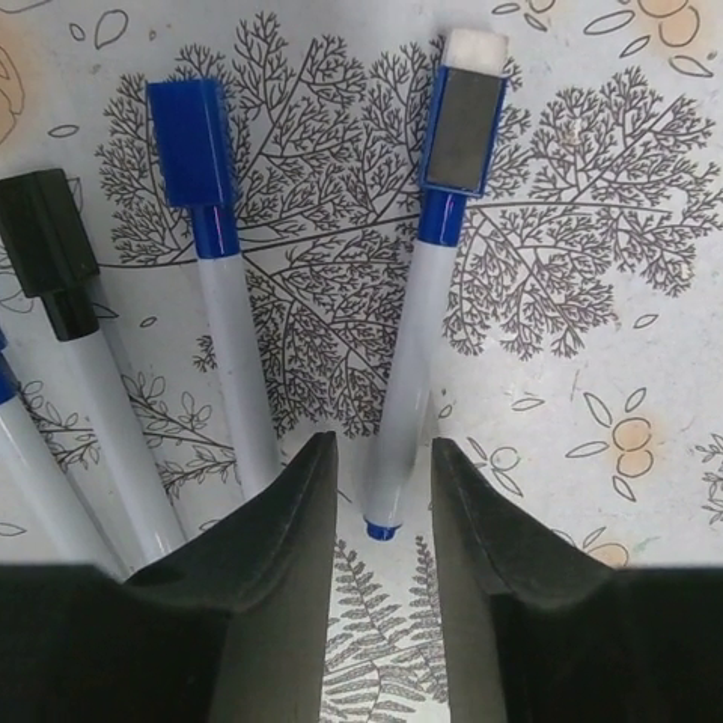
[request] Suppose the short blue plastic cap at (189, 101) gets nudged to the left in the picture; would it end up more centred?
1: no
2: yes
[reply] 1: no
[request] Gust hitting the short blue plastic cap at (189, 101) on its outward-facing side: would it move left or right in the photo?
1: left
2: right
[reply] 2: right
